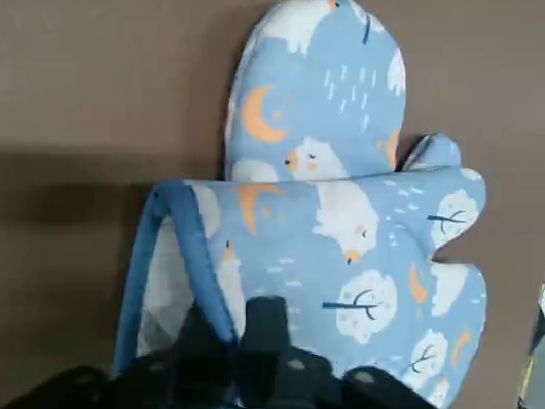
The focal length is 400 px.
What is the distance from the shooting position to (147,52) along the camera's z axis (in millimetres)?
159

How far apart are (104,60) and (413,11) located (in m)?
0.180

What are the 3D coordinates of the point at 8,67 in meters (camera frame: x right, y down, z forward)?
(-0.093, -0.048, 0.136)

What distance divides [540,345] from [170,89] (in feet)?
8.929

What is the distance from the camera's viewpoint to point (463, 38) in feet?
0.859

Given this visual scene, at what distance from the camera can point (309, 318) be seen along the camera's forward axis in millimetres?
171

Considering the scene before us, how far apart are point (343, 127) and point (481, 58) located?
0.495 ft

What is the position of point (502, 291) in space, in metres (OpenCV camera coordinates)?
(0.203, 0.077, 0.355)

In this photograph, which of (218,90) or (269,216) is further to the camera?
(218,90)

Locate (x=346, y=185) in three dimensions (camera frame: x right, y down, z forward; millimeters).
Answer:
(34, -9, 187)

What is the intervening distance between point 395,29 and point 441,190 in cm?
9.7

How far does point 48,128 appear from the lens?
5.74 inches

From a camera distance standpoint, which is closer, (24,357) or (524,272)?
(24,357)

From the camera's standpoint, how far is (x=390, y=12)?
0.224m

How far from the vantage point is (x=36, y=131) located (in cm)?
14.4

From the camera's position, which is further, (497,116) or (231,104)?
(497,116)

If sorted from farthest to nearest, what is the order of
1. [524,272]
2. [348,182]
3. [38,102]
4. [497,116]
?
[524,272], [497,116], [348,182], [38,102]

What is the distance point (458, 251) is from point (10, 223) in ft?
0.951

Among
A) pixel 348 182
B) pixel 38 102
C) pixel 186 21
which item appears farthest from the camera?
pixel 348 182

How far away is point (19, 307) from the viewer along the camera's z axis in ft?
0.502

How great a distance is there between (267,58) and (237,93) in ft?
0.064

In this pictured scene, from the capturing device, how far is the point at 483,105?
28.8 cm

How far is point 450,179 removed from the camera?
0.227 meters
